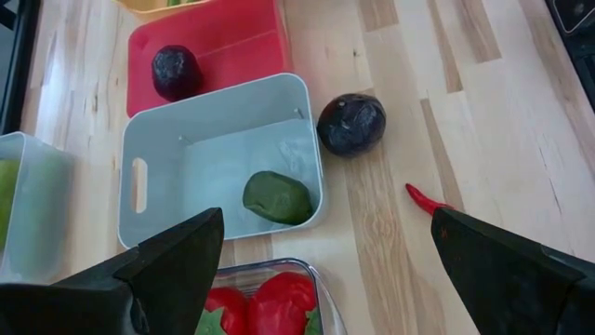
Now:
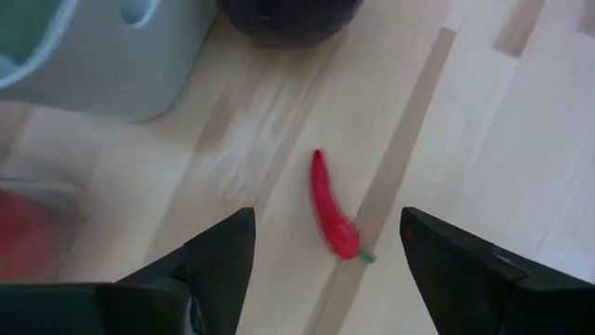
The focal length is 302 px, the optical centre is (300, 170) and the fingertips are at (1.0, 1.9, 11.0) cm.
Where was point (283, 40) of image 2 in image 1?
[357, 152]
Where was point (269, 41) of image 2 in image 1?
[352, 155]
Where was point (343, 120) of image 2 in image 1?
[408, 164]
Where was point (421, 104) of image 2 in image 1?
[436, 137]
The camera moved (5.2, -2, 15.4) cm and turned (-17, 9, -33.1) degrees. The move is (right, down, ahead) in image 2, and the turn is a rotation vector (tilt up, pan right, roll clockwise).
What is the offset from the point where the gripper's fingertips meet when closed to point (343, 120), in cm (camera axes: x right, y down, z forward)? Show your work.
In image 1: (408, 164)
Lens distortion: small, but the shift is too small to rely on once the turn is undone
Depth ≈ 15.6 cm
Right of the camera = (x − centre x) × depth ÷ focal length = (343 − 300) × 15.6 ÷ 302 = 2.2 cm
Down from the camera = (y − centre y) × depth ÷ focal length = (120 − 170) × 15.6 ÷ 302 = -2.6 cm
Offset = (right, down, depth) − fingertips = (2.2, -2.6, 15.6) − (1.0, 1.9, 11.0) = (1.2, -4.5, 4.6) cm
Would the fingertips close on that exact spot? no
